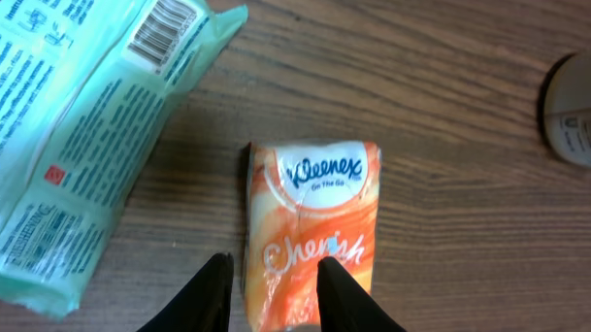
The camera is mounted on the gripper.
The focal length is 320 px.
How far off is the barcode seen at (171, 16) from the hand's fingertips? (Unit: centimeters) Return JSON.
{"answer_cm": 9.0}
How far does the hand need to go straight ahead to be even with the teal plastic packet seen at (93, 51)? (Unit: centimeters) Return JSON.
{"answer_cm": 3.2}
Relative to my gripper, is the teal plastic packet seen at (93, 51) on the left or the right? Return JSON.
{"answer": "left"}
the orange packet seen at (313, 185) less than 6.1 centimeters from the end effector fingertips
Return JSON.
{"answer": true}
